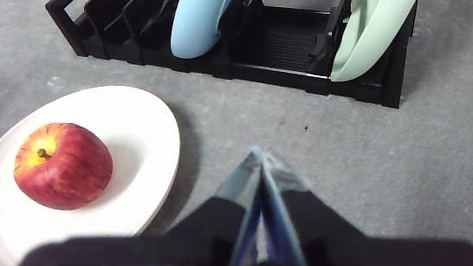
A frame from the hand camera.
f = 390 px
Q: With x growing to the right, is centre_x minus the apple's x greater than zero?
A: yes
Q: If the camera wanted to lean toward the apple, which way would it lean, left or right?
A: left
